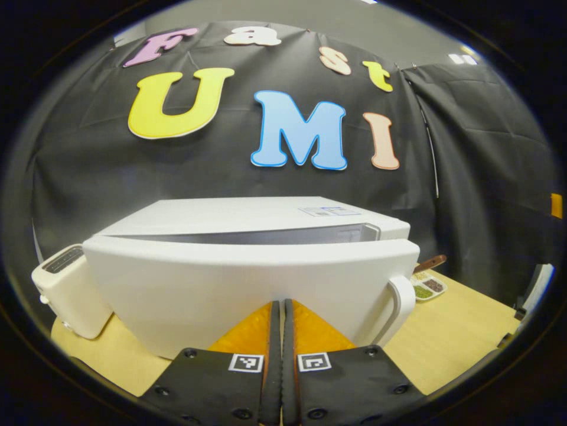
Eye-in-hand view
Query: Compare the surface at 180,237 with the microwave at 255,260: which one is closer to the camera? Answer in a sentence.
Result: It's the microwave at 255,260.
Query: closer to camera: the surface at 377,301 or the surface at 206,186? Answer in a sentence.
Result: The surface at 377,301 is nearer the lens.
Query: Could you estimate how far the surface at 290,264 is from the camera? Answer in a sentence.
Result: I'd say 131 millimeters.
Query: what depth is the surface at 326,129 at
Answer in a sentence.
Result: I'd estimate 626 millimeters.
